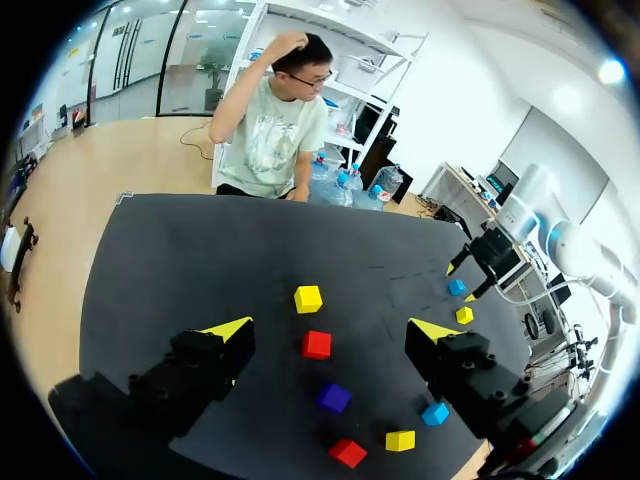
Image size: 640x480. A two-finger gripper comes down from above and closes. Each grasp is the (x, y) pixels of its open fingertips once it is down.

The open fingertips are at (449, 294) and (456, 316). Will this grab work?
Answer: No

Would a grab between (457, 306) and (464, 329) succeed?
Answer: Yes

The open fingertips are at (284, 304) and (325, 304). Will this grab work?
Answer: Yes

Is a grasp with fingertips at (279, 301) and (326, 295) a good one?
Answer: Yes

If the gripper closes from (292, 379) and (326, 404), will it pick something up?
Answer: No

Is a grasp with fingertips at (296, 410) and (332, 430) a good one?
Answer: No

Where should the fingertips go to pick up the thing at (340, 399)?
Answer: [[311, 388], [345, 408]]

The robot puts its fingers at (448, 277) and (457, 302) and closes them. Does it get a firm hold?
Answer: Yes

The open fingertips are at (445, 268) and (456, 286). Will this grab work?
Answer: No

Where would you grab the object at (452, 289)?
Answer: [[448, 280], [460, 298]]

